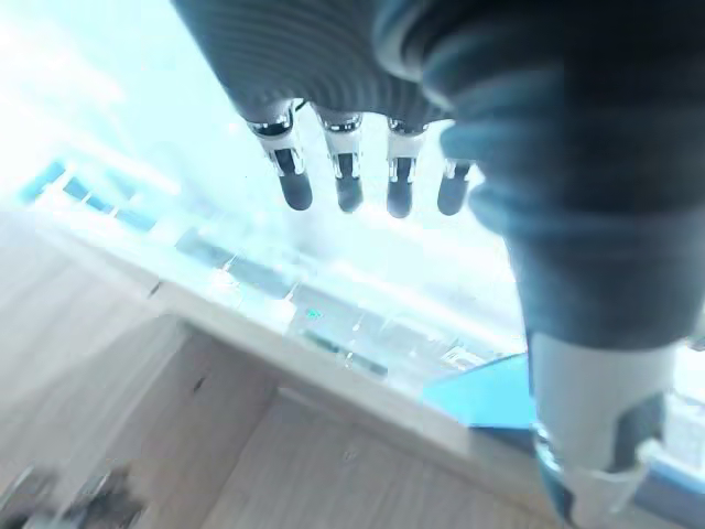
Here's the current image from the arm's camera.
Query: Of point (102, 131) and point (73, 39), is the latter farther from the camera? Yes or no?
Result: no
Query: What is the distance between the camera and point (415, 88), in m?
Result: ~0.077 meters
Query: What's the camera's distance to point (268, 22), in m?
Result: ~0.068 meters
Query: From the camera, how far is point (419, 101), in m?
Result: ~0.081 meters
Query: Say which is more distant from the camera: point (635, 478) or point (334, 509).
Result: point (334, 509)
